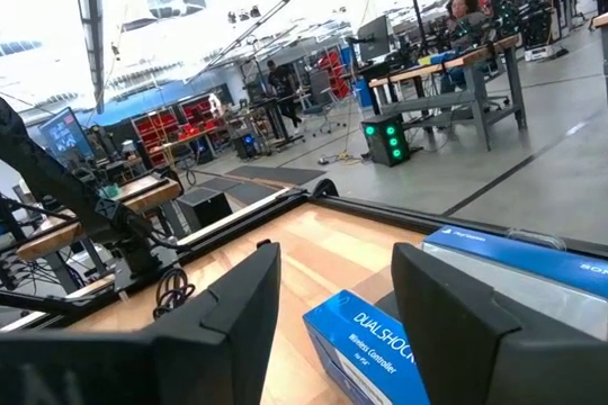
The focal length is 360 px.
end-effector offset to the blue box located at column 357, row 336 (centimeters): 3.1 to the right / 13.9 down / 12.7 forward
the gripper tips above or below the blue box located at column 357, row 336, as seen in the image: above
